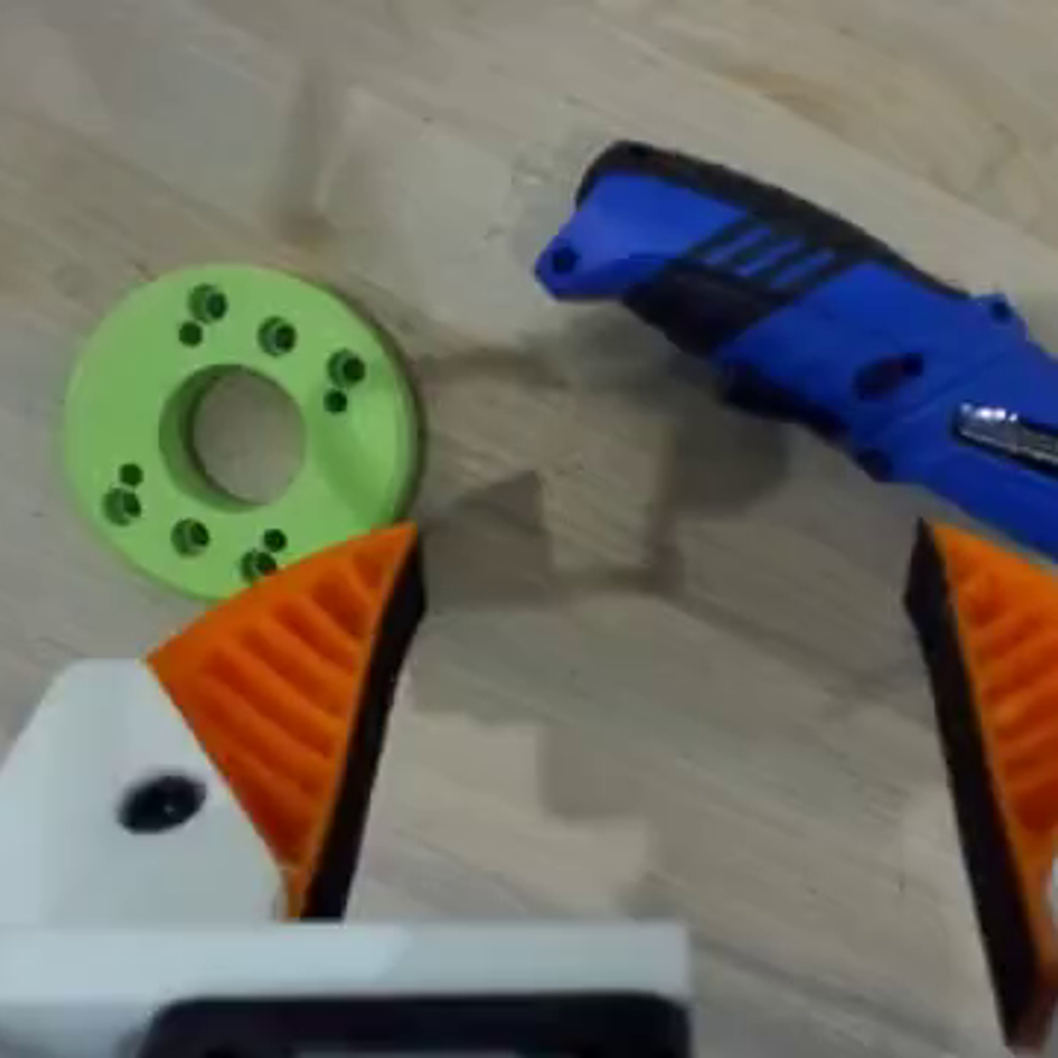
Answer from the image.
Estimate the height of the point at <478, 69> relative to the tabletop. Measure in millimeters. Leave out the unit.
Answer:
0
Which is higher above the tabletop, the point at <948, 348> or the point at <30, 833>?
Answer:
point at <30, 833>
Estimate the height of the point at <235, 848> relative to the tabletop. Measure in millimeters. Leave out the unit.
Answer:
204
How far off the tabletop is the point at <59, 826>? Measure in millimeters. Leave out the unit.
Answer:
203
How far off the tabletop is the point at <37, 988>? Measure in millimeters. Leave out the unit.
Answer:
219
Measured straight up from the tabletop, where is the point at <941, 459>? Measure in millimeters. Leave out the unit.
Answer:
37
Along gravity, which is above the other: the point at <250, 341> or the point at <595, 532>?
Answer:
point at <250, 341>
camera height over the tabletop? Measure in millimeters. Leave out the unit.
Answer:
291
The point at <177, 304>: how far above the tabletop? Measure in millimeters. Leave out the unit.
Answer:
19
